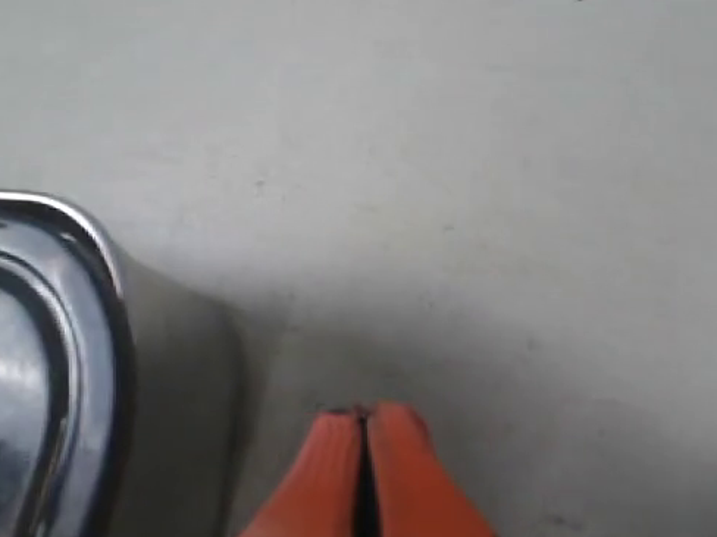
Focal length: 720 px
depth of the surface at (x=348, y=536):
79 mm.
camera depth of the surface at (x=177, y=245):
226 mm.
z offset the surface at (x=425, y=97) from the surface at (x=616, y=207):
30 mm.
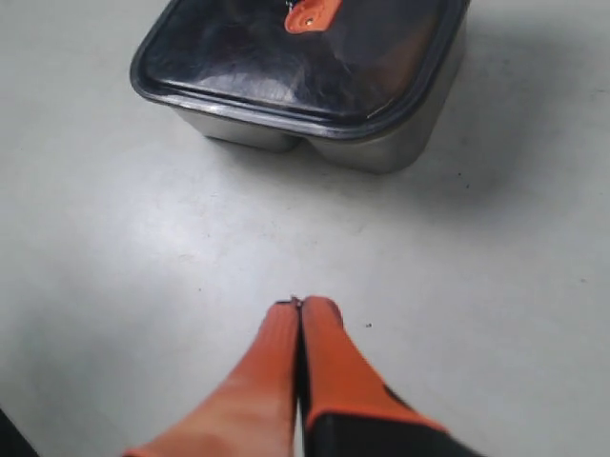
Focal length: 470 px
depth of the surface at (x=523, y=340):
227 mm.
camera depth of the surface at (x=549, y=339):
223 mm.
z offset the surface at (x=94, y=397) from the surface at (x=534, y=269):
68 mm.
